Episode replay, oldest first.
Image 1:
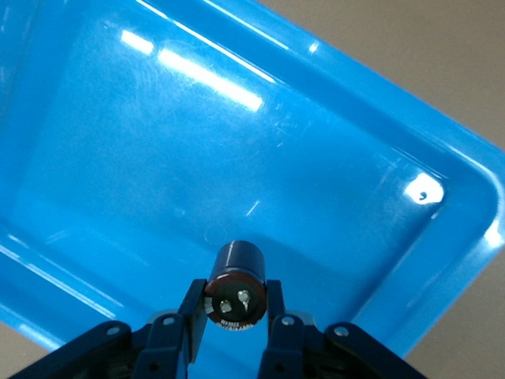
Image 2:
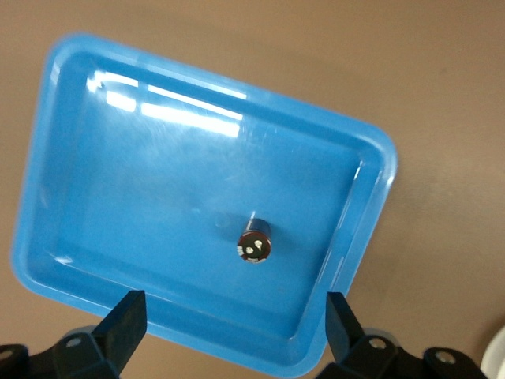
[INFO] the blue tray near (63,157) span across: 0.331 meters.
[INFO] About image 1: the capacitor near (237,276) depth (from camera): 0.149 meters.
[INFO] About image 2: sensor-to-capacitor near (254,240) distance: 0.266 meters.
